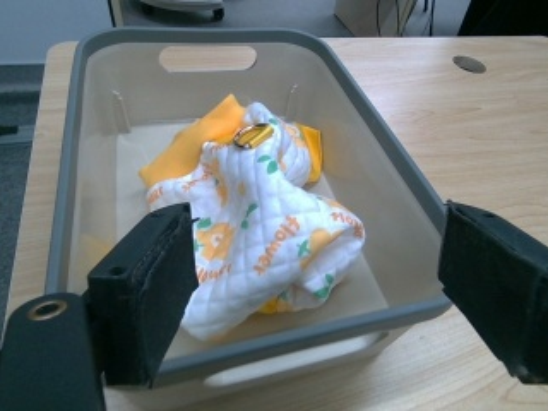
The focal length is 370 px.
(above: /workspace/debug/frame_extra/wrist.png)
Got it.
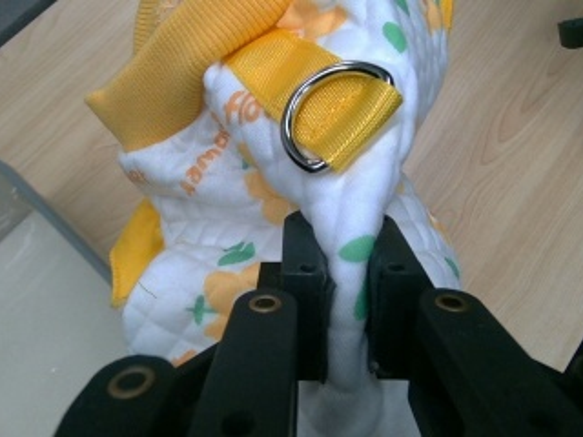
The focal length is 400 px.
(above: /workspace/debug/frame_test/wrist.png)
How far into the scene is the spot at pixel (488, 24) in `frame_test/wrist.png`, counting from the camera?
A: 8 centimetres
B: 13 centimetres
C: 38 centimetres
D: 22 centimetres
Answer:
C
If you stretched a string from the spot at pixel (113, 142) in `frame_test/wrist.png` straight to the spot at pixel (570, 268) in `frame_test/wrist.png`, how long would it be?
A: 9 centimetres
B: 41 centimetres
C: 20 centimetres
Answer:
B
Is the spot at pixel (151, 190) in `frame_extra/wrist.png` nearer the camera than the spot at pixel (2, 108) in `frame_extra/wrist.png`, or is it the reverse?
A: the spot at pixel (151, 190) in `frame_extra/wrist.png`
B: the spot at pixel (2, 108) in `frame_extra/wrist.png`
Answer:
A
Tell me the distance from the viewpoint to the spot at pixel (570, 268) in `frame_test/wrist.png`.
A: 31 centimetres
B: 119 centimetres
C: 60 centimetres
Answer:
A
